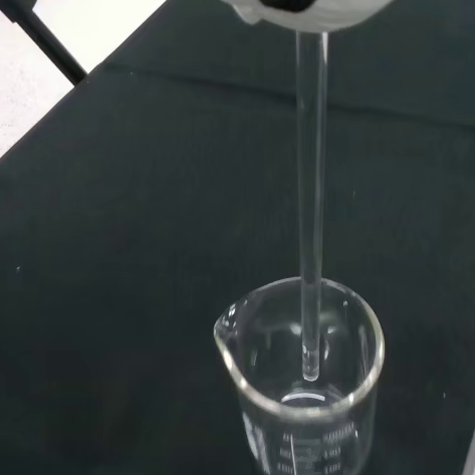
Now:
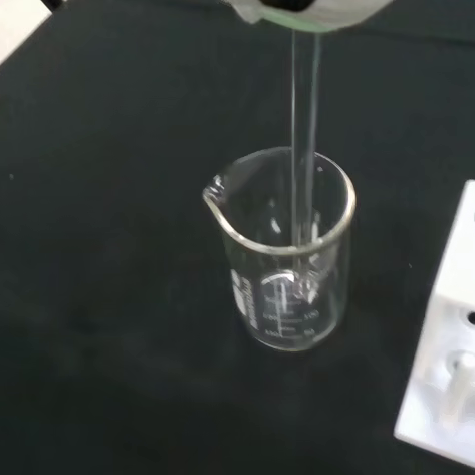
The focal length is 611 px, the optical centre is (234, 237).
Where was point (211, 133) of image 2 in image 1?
[228, 225]
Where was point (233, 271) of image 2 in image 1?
[244, 414]
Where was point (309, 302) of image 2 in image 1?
[330, 456]
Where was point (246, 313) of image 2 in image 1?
[259, 458]
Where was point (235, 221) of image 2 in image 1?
[245, 363]
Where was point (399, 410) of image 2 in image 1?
out of view
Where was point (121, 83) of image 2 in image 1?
[136, 167]
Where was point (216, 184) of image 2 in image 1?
[229, 315]
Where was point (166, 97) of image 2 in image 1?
[182, 184]
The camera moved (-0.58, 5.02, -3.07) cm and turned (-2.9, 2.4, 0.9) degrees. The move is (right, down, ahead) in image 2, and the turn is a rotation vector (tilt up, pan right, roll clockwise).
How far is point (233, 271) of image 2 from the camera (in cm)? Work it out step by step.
Match in image 1: (244, 414)
Lens distortion: small
Without the rotation = (244, 414) rotated by (2.9, -2.4, -0.9) degrees = (221, 381)
Disparity in y = 381 - 271 = 110 px
Pixels from centre = 381 - 237 = 144 px
Depth = (focal length * move down - pixels from centre * move ahead) / disparity = (611 * 5.02 - 144 * (-3.07)) / 110 = (3067.22 - (-442.08)) / 110 = 3509.3 / 110 = 31.9 cm
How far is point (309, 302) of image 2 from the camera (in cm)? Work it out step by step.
Match in image 1: (330, 456)
Lens distortion: small
Without the rotation = (330, 456) rotated by (2.9, -2.4, -0.9) degrees = (306, 419)
Disparity in y = 419 - 302 = 117 px
Pixels from centre = 419 - 237 = 182 px
Depth = (focal length * move down - pixels from centre * move ahead) / disparity = (611 * 5.02 - 182 * (-3.07)) / 117 = (3067.22 - (-558.74)) / 117 = 3625.96 / 117 = 31.0 cm
